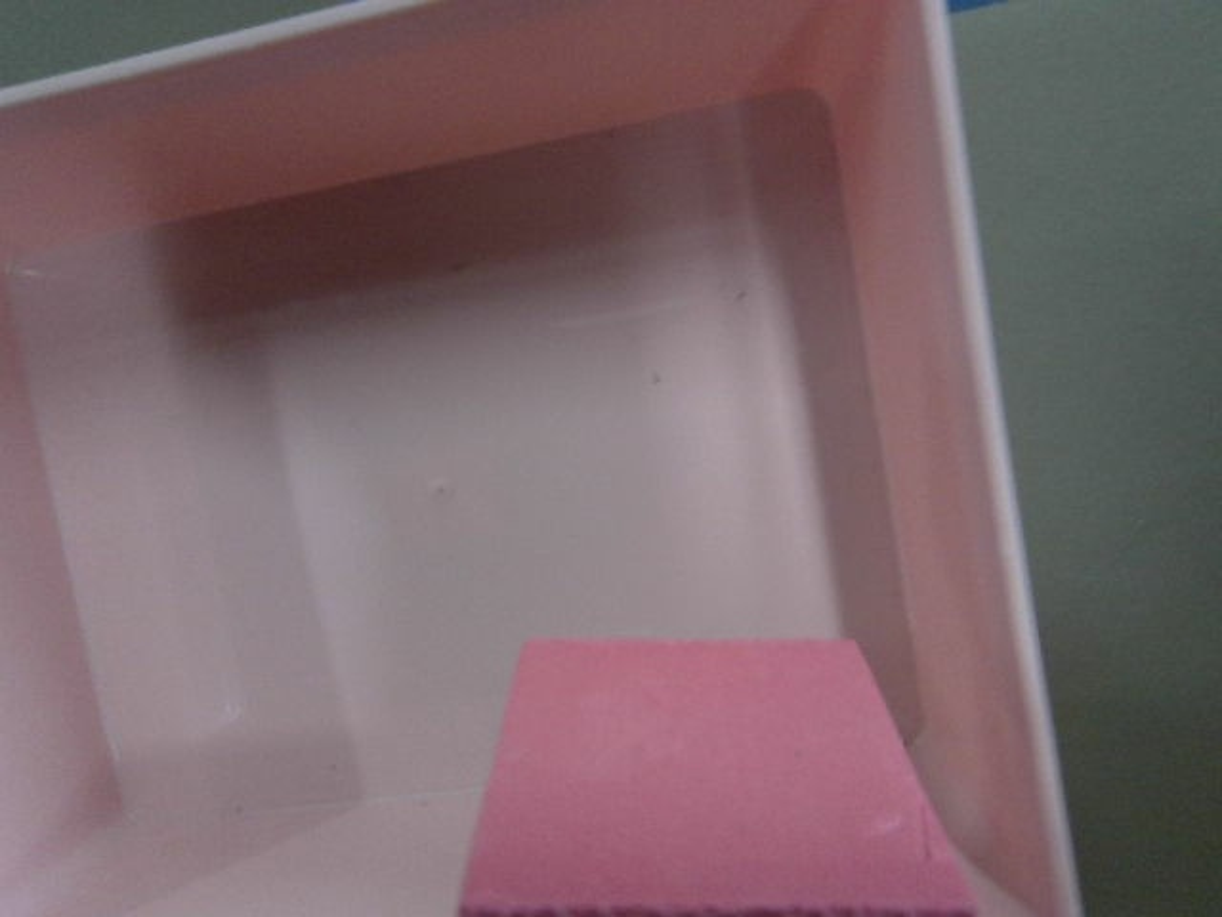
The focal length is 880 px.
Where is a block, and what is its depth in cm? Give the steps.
Pixel: (707, 776)
Edge pixels: (489, 778), (917, 778)
Span in pixels = 917 - 489 = 428 px
Real span ≈ 6.0 cm
Depth = focal length × real span / span in pixels = 880 × 6.0 / 428 = 12.3 cm
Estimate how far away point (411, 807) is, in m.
0.322
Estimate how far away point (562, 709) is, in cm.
13.8
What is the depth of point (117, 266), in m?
0.318
